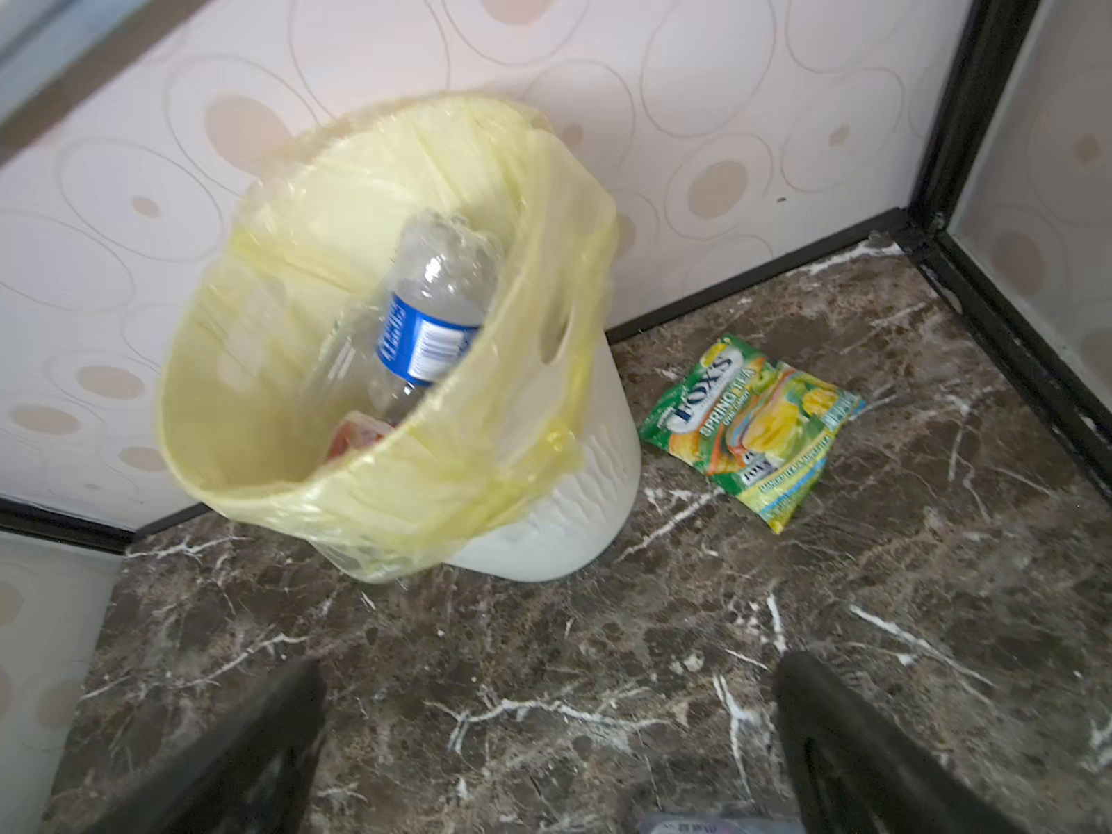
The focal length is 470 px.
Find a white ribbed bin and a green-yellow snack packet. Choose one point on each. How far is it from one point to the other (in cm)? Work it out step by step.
White ribbed bin: at (538, 548), depth ~ 35.2 cm
Green-yellow snack packet: at (752, 421), depth ~ 40.8 cm
Gap across the image ~ 20.5 cm
Depth gap = 40.8 - 35.2 = 5.6 cm
Total distance = sqrt(gap across the image**2 + depth gap**2) = sqrt(20.5**2 + 5.6**2) = 21.3 cm
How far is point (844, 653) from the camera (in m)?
0.340
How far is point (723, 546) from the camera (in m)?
0.401
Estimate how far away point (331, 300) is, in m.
0.390
